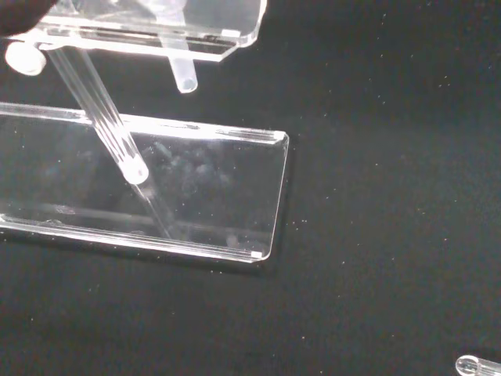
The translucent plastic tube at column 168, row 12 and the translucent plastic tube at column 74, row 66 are 97mm apart.
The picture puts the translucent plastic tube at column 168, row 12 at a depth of 150mm.
